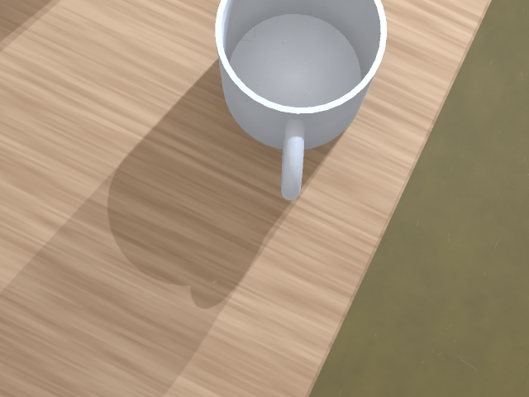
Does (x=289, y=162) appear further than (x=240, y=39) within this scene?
No

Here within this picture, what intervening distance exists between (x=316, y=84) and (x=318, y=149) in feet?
0.13

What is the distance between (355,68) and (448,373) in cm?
97.7

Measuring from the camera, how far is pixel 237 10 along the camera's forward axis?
0.50 m

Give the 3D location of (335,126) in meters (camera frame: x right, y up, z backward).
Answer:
(0.039, 0.040, -0.507)

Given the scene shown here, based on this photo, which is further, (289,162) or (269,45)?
(269,45)

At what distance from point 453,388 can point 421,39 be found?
38.40 inches

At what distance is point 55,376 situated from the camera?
52.7cm

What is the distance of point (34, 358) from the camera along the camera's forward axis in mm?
529

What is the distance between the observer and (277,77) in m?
0.55

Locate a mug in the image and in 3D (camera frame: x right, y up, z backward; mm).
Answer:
(297, 70), at (20, 76, -550)

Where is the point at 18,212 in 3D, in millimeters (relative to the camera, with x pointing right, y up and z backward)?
(-144, -8, -541)

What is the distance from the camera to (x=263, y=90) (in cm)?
54.8

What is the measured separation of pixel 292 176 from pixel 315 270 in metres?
0.09

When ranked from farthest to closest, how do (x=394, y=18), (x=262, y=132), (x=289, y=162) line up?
(x=394, y=18)
(x=262, y=132)
(x=289, y=162)

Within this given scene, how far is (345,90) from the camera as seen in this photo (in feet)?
1.80

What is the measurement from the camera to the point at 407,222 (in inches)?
57.70

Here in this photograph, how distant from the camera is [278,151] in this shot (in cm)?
54.7
